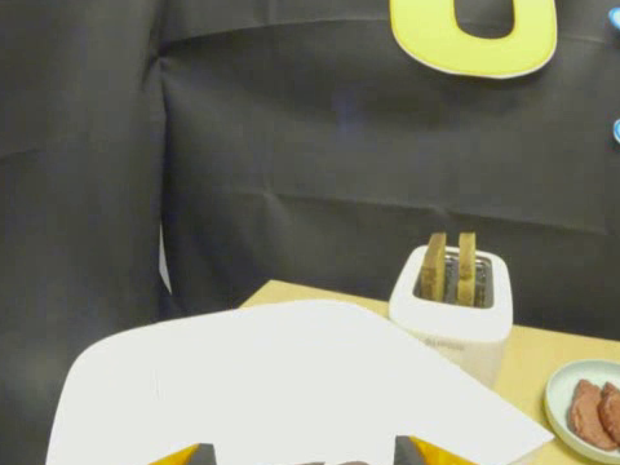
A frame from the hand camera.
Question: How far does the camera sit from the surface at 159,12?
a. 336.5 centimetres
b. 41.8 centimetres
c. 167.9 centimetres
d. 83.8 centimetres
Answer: d

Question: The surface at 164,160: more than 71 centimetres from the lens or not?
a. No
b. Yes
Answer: b

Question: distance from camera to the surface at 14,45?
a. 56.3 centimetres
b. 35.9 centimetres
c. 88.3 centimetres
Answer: a

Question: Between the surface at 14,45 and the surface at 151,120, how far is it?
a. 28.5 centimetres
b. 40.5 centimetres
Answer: b

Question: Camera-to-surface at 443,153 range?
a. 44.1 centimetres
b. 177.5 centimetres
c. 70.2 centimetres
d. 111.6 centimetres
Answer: c

